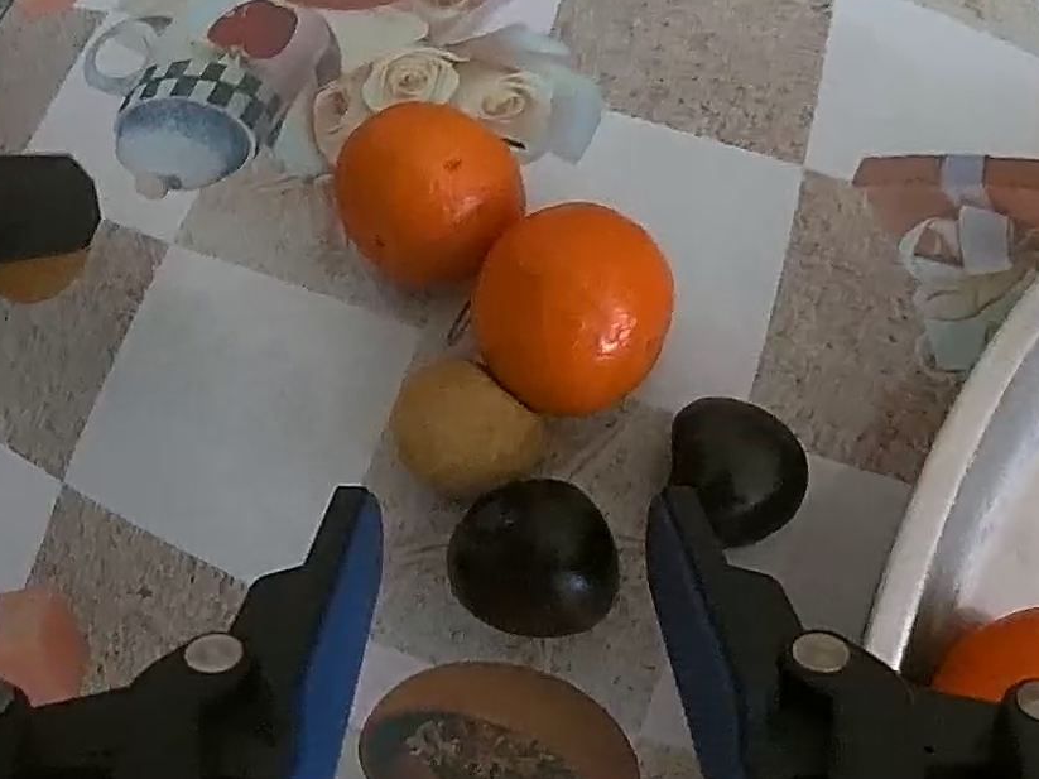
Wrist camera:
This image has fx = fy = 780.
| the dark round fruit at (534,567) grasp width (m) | 0.027 |
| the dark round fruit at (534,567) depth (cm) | 11.6 |
